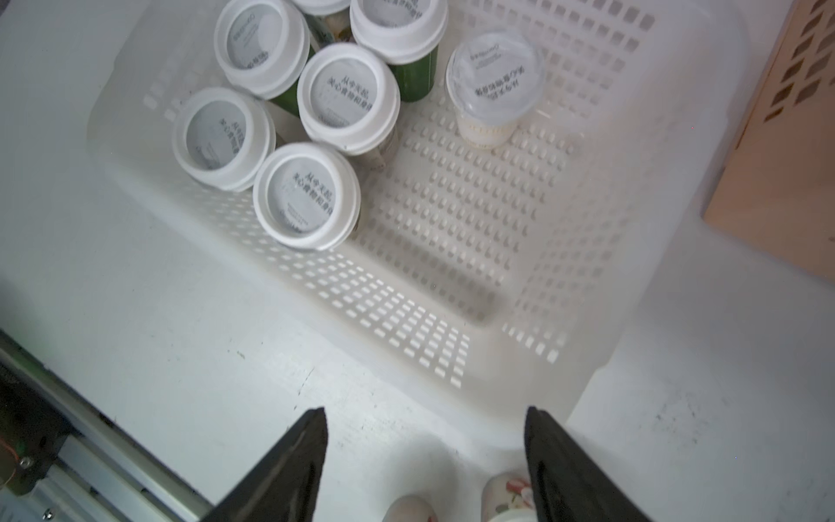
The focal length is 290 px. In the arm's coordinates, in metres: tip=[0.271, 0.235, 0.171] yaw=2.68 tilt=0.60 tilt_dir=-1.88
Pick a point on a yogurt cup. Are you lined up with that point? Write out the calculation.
Yogurt cup: pixel (494, 68)
Where the gripper would land if it went straight down: (432, 377)
Gap right in the picture ≈ 0.043 m
Gap up in the picture ≈ 0.197 m
Picture right, in the arm's axes = (cos(yaw), sin(yaw)) = (cos(2.68), sin(2.68)) = (-0.895, 0.445)
Picture up, in the arm's axes = (-sin(yaw), cos(yaw)) = (-0.445, -0.895)
Move = gap right · picture right + gap up · picture up = 0.043 · (-0.895, 0.445) + 0.197 · (-0.445, -0.895) = (-0.126, -0.157) m
Goal = tip + move = (0.271, 0.235) + (-0.126, -0.157) = (0.145, 0.078) m
Distance to move = √((-0.126)² + (-0.157)²) = 0.201 m
Lined up (within 0.02 m)? 0.201 ≥ 0.02, so no
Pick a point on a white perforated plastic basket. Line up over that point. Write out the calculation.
White perforated plastic basket: pixel (479, 294)
Where the gripper would land if it went straight down: (432, 377)
Gap right in the picture ≈ 0.036 m
Gap up in the picture ≈ 0.042 m
Picture right, in the arm's axes = (cos(yaw), sin(yaw)) = (cos(2.68), sin(2.68)) = (-0.895, 0.445)
Picture up, in the arm's axes = (-sin(yaw), cos(yaw)) = (-0.445, -0.895)
Move = gap right · picture right + gap up · picture up = 0.036 · (-0.895, 0.445) + 0.042 · (-0.445, -0.895) = (-0.051, -0.022) m
Goal = tip + move = (0.271, 0.235) + (-0.051, -0.022) = (0.220, 0.213) m
Distance to move = √((-0.051)² + (-0.022)²) = 0.056 m
Lined up before moving (within 0.02 m)? 0.056 ≥ 0.02, so no
